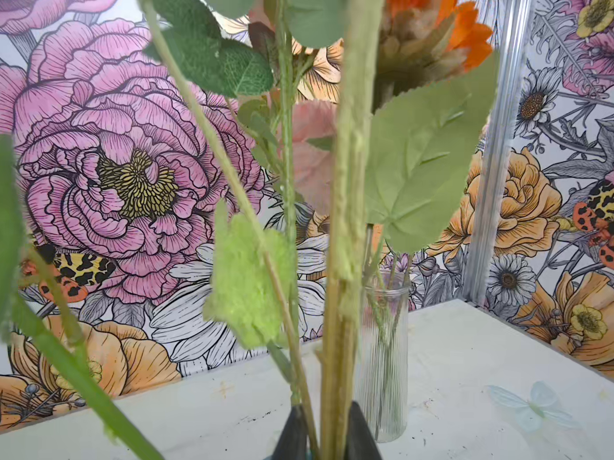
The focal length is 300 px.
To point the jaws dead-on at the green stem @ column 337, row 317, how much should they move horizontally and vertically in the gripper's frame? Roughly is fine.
right 0 centimetres, then up 4 centimetres

